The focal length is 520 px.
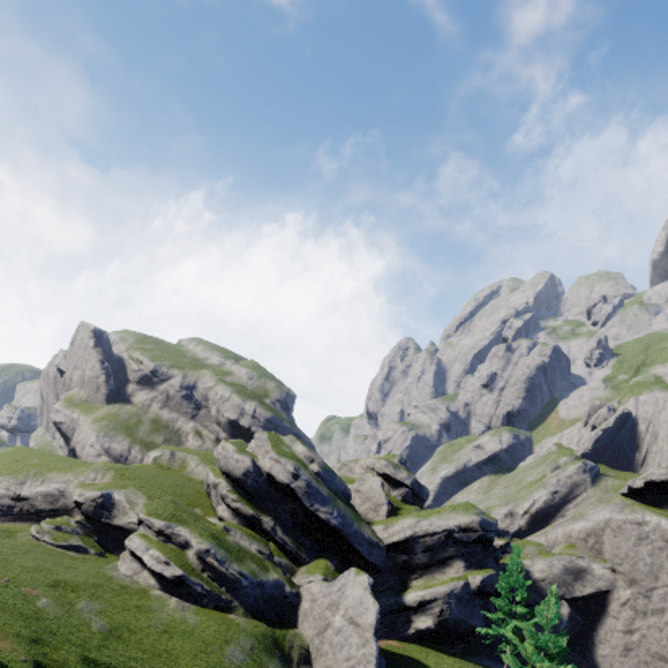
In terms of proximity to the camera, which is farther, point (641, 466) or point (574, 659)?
point (641, 466)

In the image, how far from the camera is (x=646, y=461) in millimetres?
77610

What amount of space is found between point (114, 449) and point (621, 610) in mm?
58586

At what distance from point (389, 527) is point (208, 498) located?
1876 centimetres

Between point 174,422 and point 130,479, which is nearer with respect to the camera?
point 130,479

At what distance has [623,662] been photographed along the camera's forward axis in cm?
4896

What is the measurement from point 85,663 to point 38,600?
624 centimetres

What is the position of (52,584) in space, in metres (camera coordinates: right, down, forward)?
(-18.81, 16.82, 31.72)

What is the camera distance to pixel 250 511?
151 ft

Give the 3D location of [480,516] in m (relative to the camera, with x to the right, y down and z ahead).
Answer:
(13.61, 17.57, 49.33)

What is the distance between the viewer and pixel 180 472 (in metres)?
57.4

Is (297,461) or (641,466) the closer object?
(297,461)

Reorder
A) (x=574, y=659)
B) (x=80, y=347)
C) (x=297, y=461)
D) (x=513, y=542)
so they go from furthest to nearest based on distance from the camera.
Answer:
(x=80, y=347)
(x=513, y=542)
(x=574, y=659)
(x=297, y=461)

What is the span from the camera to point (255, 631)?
3642cm

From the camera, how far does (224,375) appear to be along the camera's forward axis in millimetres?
78115

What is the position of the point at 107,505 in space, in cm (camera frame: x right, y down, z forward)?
(-2147, 1634, 4599)

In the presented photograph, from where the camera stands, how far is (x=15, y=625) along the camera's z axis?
24.7m

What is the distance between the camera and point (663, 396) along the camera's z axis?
82.1 metres

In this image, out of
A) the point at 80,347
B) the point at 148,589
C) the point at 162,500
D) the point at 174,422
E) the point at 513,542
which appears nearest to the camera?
the point at 148,589

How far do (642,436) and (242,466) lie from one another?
2460 inches

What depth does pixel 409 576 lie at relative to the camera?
48.4 meters

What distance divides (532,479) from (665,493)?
1721 cm

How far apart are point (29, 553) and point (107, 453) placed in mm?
27748
